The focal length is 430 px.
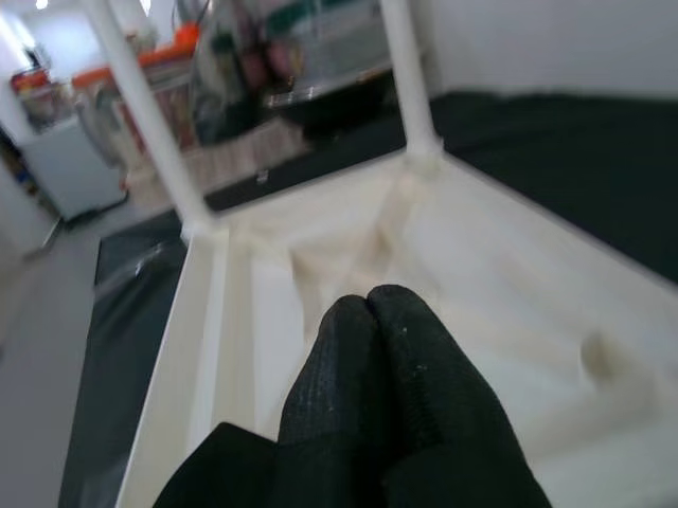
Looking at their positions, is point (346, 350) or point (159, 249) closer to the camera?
point (346, 350)

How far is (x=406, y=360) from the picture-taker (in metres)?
0.07

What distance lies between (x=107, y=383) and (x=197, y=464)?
31.2cm

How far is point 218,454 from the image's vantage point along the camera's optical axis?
0.219 ft

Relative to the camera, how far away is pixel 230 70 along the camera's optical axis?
3.390 feet

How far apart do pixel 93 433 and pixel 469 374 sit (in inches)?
11.80

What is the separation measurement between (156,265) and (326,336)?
461 mm

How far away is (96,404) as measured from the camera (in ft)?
1.01

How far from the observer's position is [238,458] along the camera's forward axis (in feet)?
0.21

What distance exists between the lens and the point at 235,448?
66 mm

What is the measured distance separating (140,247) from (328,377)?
560 mm

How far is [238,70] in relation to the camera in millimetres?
1045

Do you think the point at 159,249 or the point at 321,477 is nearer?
the point at 321,477

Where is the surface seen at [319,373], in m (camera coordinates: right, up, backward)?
(-0.004, -0.020, -0.070)

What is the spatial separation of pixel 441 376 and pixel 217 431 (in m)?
0.04

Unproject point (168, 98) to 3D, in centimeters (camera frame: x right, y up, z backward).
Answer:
(-41.9, 36.5, -101.1)

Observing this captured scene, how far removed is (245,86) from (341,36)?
0.990ft

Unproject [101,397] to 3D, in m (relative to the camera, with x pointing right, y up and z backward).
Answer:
(-0.180, -0.106, -0.313)

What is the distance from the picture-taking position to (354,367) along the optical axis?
69mm

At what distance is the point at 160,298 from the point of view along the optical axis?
0.42 m
